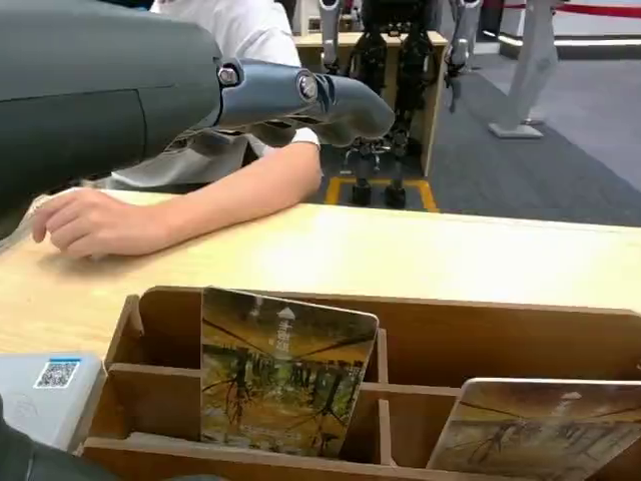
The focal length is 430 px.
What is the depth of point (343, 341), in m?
0.132
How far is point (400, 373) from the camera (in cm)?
17.5
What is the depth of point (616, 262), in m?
0.404
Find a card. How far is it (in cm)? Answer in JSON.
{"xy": [284, 371], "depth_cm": 14.2}
